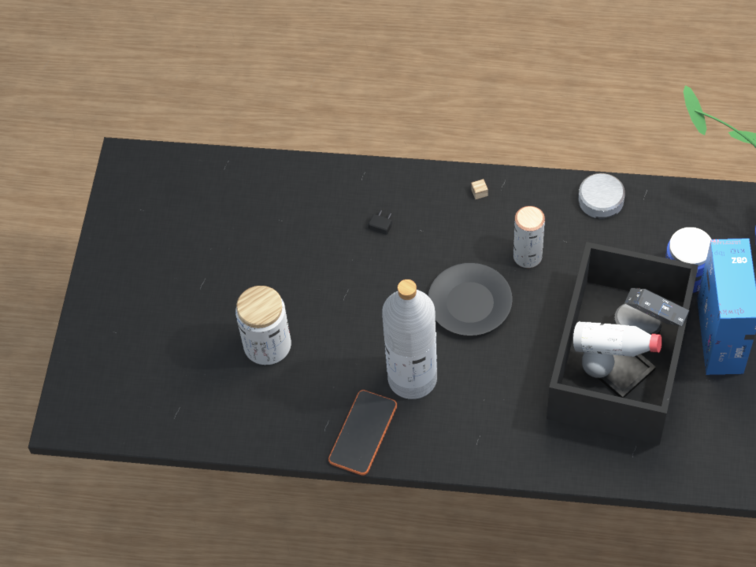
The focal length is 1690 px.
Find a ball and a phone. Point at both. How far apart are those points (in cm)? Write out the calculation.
Ball: pixel (598, 364), depth ≈ 293.9 cm
Phone: pixel (362, 432), depth ≈ 295.5 cm
Difference in the image plane ≈ 42.6 cm
Depth difference = 295.5 - 293.9 = 1.6 cm
Distance = √(difference in the image plane² + depth difference²) = √(42.6² + 1.6²) = 42.6 cm
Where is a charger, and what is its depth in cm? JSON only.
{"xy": [380, 223], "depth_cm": 316.7}
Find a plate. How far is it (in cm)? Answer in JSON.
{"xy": [470, 298], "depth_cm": 309.0}
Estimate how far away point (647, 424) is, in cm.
287.4
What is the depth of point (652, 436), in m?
2.908
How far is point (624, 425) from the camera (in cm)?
290.2
